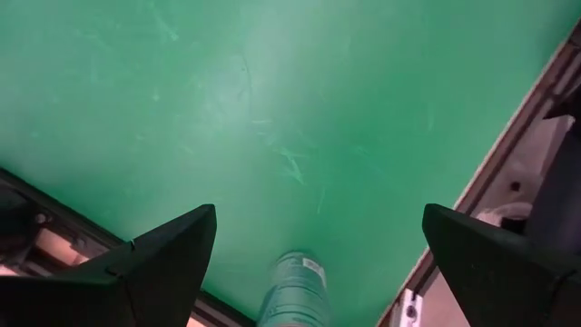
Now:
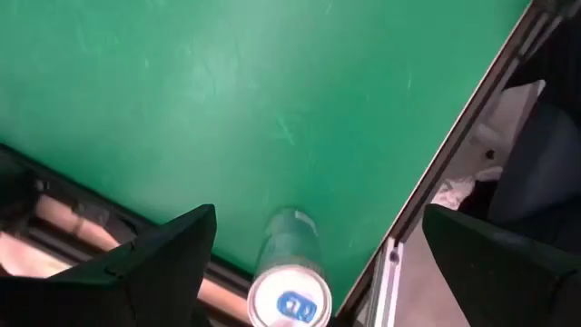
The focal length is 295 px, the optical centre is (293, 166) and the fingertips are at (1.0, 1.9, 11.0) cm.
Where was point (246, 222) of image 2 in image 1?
[250, 265]
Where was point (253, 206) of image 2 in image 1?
[258, 248]
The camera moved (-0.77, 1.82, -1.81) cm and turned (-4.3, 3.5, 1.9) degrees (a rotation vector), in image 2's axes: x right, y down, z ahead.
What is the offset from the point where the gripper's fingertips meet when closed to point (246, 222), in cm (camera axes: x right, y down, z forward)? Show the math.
In image 1: (250, 265)
Lens distortion: small
With the camera's turn undone = (250, 265) rotated by (4.3, -3.5, -1.9) degrees = (235, 243)
Disparity in y = 243 − 222 = 21 px
Pixels from centre = 243 − 166 = 77 px
Depth = (focal length × move down − pixels from centre × move ahead) ÷ disparity = (295 × 1.82 − 77 × (-1.81)) ÷ 21 = (536.9 − (-139.37)) ÷ 21 = 676.27 ÷ 21 = 32.2 cm
Right of the camera = (x − centre x) × depth ÷ focal length = (246 − 293) × 32.2 ÷ 295 = -5.1 cm
Down from the camera = (y − centre y) × depth ÷ focal length = (222 − 166) × 32.2 ÷ 295 = 6.1 cm
Offset = (right, down, depth) − fingertips = (-5.1, 6.1, 32.2) − (1.0, 1.9, 11.0) = (-6.1, 4.2, 21.2) cm
Between the fingers? no
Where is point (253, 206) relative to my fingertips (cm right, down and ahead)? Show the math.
In image 1: (258, 248)
Lens distortion: small
With the camera's turn undone = (258, 248) rotated by (4.3, -3.5, -1.9) degrees = (243, 227)
Disparity in y = 227 − 206 = 21 px
Pixels from centre = 227 − 166 = 61 px
Depth = (focal length × move down − pixels from centre × move ahead) ÷ disparity = (295 × 1.82 − 61 × (-1.81)) ÷ 21 = (536.9 − (-110.41)) ÷ 21 = 647.31 ÷ 21 = 30.8 cm
Right of the camera = (x − centre x) × depth ÷ focal length = (253 − 293) × 30.8 ÷ 295 = -4.2 cm
Down from the camera = (y − centre y) × depth ÷ focal length = (206 − 166) × 30.8 ÷ 295 = 4.2 cm
Offset = (right, down, depth) − fingertips = (-4.2, 4.2, 30.8) − (1.0, 1.9, 11.0) = (-5.2, 2.3, 19.8) cm
Between the fingers? no
